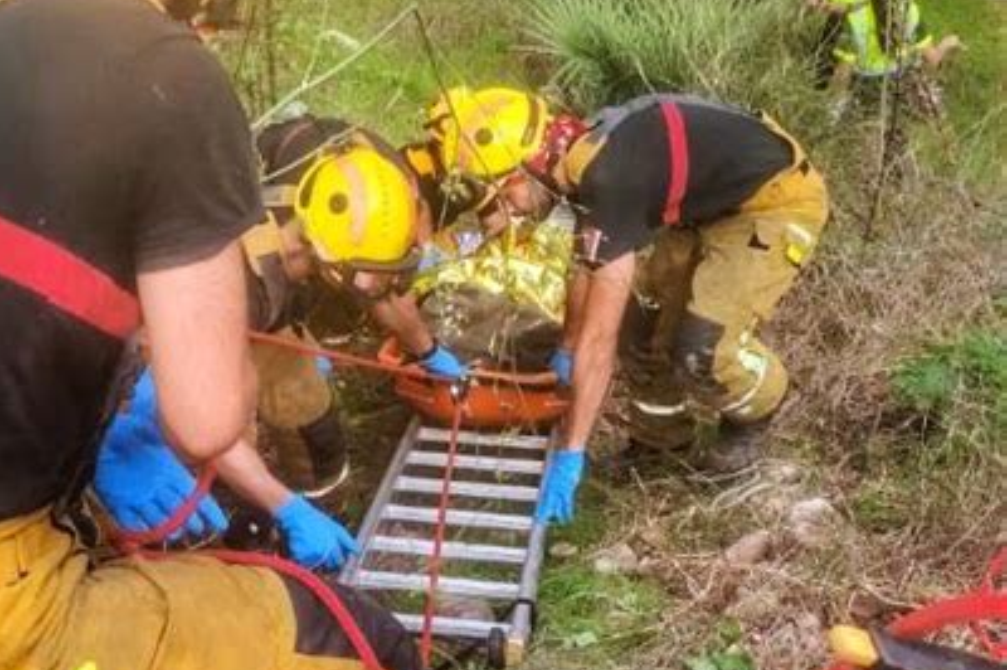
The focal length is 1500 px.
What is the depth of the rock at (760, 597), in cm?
357.0
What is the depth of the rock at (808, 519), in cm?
401.0
